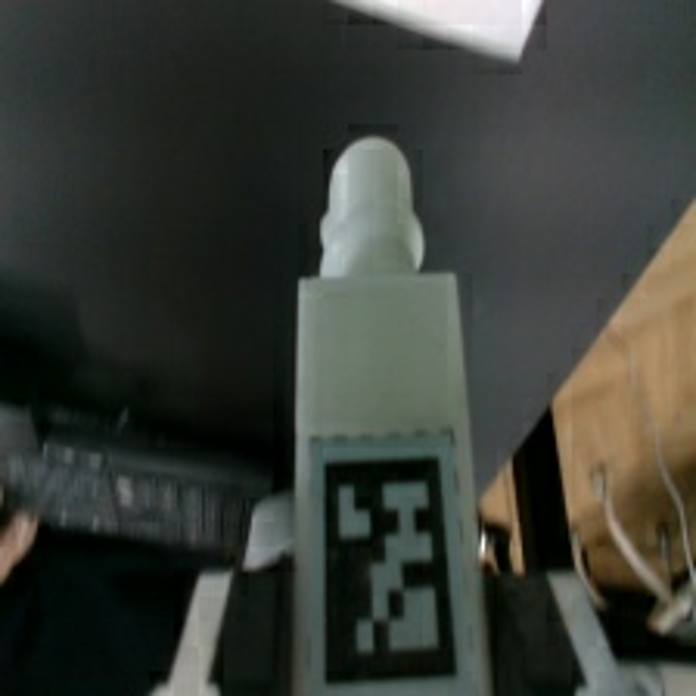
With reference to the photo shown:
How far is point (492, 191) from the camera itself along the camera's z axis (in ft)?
0.946

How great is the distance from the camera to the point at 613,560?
264.0 centimetres

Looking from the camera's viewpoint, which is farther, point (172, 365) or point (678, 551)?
point (678, 551)

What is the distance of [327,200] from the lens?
11.58 inches

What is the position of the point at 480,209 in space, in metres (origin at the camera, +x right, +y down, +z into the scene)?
(0.077, -0.045, 0.296)

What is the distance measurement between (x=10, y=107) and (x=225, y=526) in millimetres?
288

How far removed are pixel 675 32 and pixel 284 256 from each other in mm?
223

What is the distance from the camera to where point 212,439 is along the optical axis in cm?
44.7

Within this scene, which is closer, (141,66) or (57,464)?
(141,66)

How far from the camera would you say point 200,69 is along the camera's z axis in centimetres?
25.0

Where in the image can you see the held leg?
(380,436)

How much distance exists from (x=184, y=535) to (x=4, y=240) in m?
0.242

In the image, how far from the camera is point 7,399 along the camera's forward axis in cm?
38.0

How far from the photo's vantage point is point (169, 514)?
1.550ft

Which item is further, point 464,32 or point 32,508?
point 32,508

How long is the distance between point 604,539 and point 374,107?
8.950 ft

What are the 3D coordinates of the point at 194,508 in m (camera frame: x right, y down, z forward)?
(-0.150, 0.088, 0.466)

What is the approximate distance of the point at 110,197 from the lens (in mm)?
296
